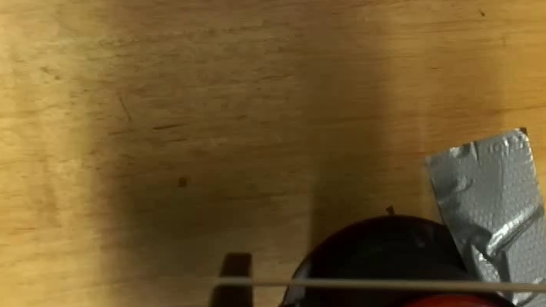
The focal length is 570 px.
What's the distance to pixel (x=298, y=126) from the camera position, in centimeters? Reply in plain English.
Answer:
The range from the camera to pixel (x=298, y=126) is 24cm.
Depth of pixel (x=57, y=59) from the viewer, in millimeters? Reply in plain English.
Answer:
From the lens, pixel (x=57, y=59) is about 235mm away.
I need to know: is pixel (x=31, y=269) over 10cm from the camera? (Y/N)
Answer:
Y
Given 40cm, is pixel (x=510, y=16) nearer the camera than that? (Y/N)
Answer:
Y
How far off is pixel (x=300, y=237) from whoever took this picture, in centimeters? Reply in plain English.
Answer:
Along the camera's viewing axis, pixel (x=300, y=237) is 25cm out.
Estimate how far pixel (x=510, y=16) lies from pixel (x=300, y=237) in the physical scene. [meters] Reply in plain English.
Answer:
Pixel (x=300, y=237) and pixel (x=510, y=16) sit about 0.13m from each other.
